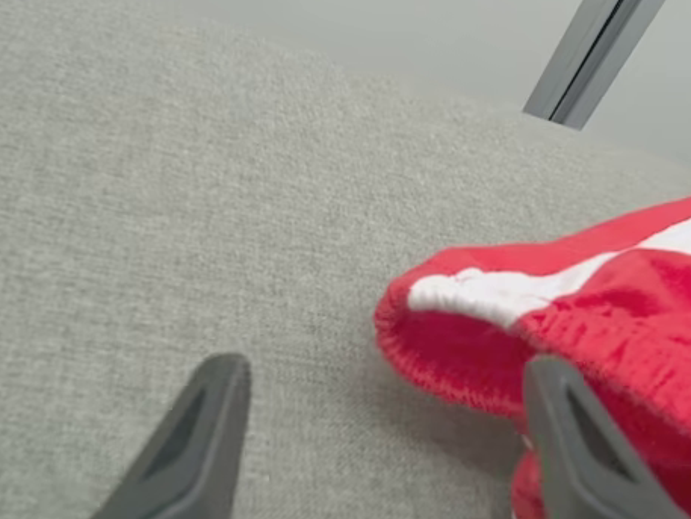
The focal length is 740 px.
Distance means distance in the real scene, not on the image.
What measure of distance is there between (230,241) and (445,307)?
0.237 feet

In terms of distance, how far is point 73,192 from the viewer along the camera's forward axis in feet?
0.626

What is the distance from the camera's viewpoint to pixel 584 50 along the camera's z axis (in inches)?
25.41

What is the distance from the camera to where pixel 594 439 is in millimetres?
86

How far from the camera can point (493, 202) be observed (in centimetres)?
25.5

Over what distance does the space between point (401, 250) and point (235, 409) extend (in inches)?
4.82

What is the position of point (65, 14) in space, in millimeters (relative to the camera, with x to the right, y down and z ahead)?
(-93, -82, 266)

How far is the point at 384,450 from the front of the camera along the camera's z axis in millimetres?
155

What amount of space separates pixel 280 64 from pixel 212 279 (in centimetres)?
13.2

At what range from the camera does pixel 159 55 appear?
10.40 inches

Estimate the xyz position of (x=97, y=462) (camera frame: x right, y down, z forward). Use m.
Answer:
(-0.044, 0.036, 0.135)

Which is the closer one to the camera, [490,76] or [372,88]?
[372,88]

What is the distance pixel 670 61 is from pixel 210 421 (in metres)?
0.670

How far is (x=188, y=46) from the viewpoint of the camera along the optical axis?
0.277m

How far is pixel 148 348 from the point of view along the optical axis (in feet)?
0.519

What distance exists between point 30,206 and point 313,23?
1.575 feet

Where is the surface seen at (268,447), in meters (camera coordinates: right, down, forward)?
(-0.015, 0.037, 0.147)

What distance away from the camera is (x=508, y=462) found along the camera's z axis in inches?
6.43

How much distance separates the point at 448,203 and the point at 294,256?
0.068 m
